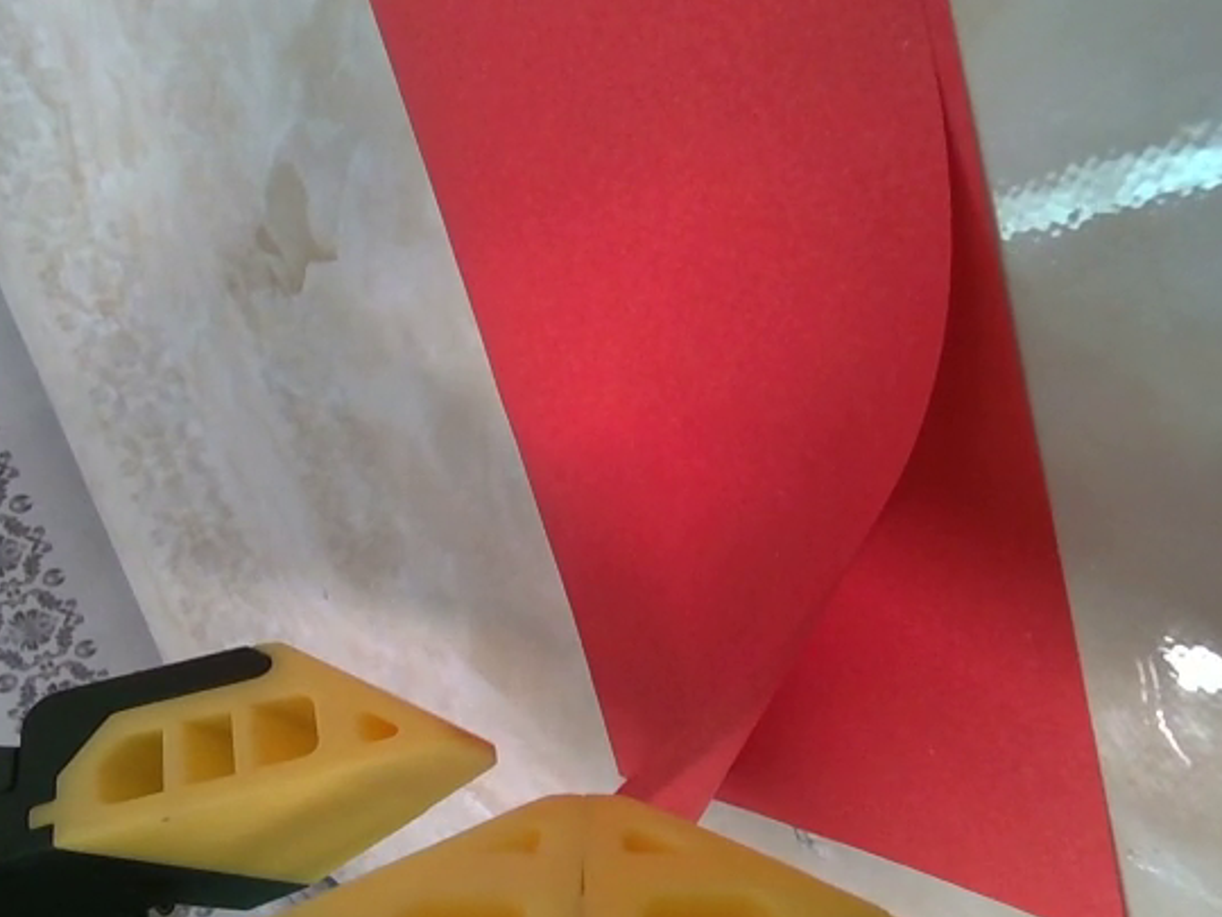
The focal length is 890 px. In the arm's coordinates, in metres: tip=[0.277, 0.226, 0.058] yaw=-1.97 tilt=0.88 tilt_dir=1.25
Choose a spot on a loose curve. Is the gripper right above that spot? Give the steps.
Loose curve: pixel (720, 290)
Going straight down, the gripper lands at: (861, 650)
Gap right in the picture ~ -0.028 m
Gap up in the picture ~ 0.043 m
Picture right, in the arm's axes = (cos(yaw), sin(yaw)) = (cos(-1.97), sin(-1.97)) = (-0.389, -0.921)
Picture up, in the arm's axes = (-sin(yaw), cos(yaw)) = (0.921, -0.389)
Move = gap right * picture right + gap up * picture up = -0.028 * (-0.389, -0.921) + 0.043 * (0.921, -0.389) = (0.050, 0.009) m
Target = tip + move = (0.277, 0.226) + (0.050, 0.009) = (0.327, 0.235) m
Length of the move = sqrt(0.050**2 + 0.009**2) = 0.051 m
Lined up (within 0.02 m)? 0.051 >= 0.02, so no
